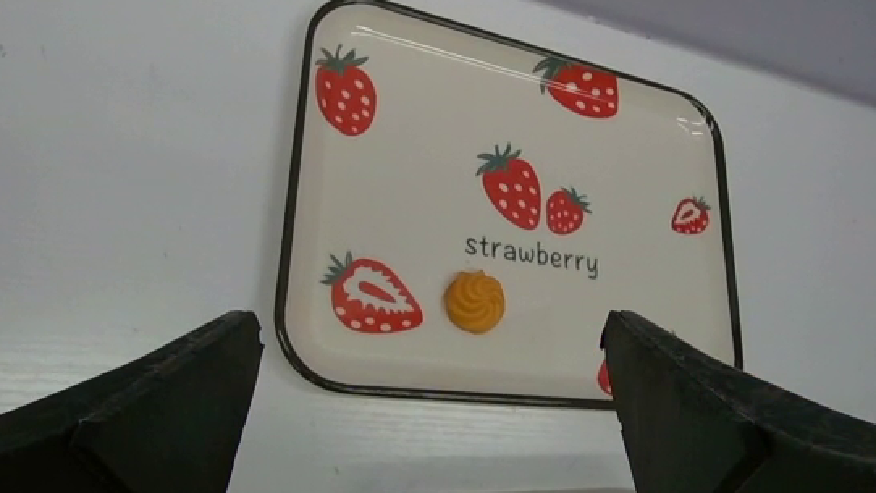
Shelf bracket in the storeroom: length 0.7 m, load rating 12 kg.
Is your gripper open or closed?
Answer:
It's open
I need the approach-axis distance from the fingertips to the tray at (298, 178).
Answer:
0.195 m
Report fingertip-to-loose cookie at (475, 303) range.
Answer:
0.259 m
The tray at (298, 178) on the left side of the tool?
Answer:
yes
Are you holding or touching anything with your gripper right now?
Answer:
No, my gripper isn't holding anything.
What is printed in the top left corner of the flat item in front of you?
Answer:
A red strawberry
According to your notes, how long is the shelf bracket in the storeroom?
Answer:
The shelf bracket is 0.7 m long.
